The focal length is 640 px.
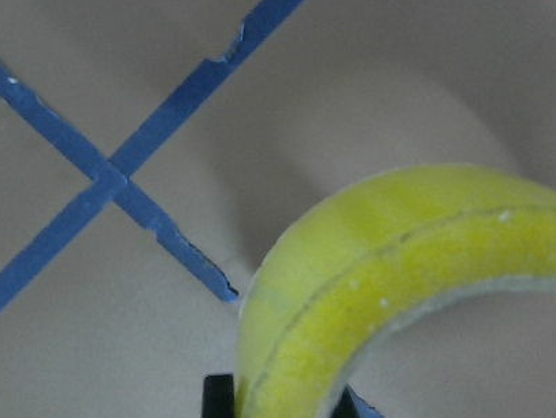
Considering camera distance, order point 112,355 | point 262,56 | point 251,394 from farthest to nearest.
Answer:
1. point 112,355
2. point 262,56
3. point 251,394

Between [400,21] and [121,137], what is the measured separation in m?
0.102

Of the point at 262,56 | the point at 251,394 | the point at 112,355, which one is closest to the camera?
the point at 251,394

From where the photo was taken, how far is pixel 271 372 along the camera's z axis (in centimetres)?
13.0

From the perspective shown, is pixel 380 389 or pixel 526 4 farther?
pixel 380 389

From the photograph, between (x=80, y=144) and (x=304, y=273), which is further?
(x=80, y=144)

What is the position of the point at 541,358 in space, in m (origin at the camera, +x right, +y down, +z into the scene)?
(0.100, 0.057, 0.254)

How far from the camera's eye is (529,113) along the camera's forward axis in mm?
228

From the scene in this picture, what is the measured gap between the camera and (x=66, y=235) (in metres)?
0.222

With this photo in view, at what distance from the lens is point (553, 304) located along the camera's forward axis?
24.9cm

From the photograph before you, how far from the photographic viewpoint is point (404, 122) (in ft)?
0.735

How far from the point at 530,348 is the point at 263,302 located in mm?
137

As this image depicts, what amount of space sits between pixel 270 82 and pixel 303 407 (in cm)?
11.9

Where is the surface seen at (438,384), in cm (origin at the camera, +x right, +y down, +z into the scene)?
(6.1, 6.7, 25.3)

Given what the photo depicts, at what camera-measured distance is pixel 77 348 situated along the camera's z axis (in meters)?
0.234

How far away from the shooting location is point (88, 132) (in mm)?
213

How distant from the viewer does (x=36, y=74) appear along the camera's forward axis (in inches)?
8.12

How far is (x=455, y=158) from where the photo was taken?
0.229 meters

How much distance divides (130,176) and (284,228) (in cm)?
5.8

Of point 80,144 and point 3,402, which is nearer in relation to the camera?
point 80,144

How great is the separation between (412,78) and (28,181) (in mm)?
138

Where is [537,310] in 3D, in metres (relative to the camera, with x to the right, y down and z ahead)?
(0.097, 0.038, 0.249)

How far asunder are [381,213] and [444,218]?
20 millimetres
